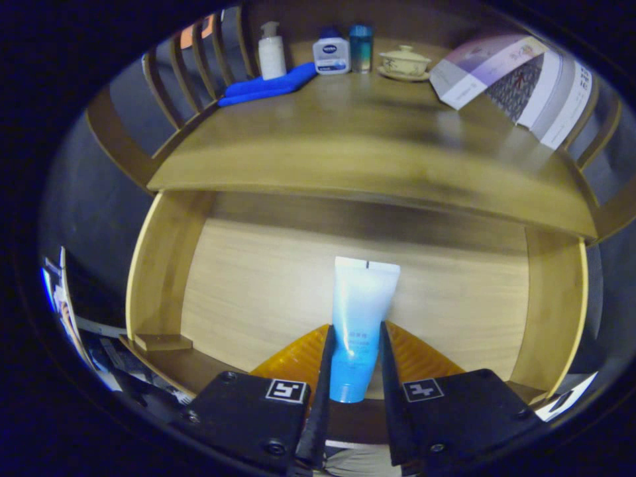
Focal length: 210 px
Estimate depth: the tube located at (359, 318).
[a] 15.3in [b] 5.4in [c] 9.1in
Answer: b
Estimate the depth separation of the drawer located at (228, 291) relative to the spot at (344, 379).
[a] 5.6in [b] 11.3in
Answer: a
Is it more than 5.1in from the camera to the spot at (466, 106)?
[a] Yes [b] No
Answer: a
Work out how far the spot at (428, 111) is from the drawer located at (228, 291).
[a] 9.7in [b] 13.9in
Answer: b
Who's closer to the camera, the spot at (237, 329) or the spot at (428, 111)?
[a] the spot at (428, 111) [b] the spot at (237, 329)
Answer: a
How far away from the viewer does the spot at (180, 201) sit?
[a] 9.6in [b] 20.9in [c] 30.8in [d] 14.1in
Answer: a
distance camera the spot at (405, 282)
[a] 8.9in [b] 4.2in
Answer: a
Measure the straight-line distance from the tube located at (359, 318) to the spot at (237, 329).
[a] 6.9in [b] 14.9in [c] 3.2in
Answer: a
